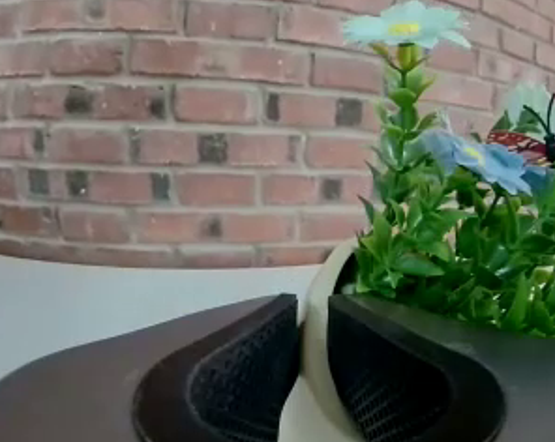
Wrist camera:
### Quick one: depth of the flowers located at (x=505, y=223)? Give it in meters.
Looks like 0.106 m.

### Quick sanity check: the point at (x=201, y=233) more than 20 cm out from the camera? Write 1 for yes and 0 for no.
1

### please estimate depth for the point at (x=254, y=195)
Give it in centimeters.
About 40.2 cm from the camera.

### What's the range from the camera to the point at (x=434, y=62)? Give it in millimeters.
Looks like 360 mm.

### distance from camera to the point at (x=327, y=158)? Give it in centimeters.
About 39.6 cm from the camera.

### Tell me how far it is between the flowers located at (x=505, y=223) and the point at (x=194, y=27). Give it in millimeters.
I get 378 mm.

